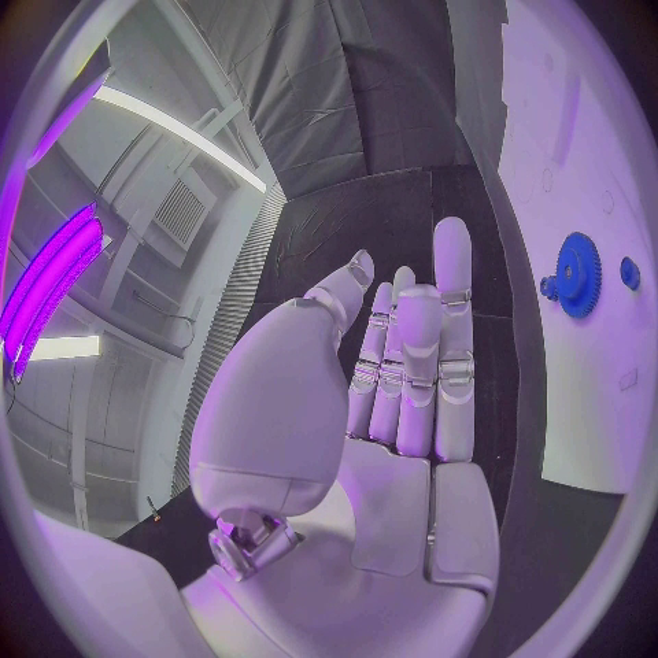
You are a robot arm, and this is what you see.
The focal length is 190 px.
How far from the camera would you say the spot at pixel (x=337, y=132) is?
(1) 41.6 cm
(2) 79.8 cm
2

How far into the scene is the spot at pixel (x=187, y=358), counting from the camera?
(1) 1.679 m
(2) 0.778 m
1

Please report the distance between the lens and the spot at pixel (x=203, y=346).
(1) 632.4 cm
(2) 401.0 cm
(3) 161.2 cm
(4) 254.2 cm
3

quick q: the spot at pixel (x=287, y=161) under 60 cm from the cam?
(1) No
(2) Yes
1

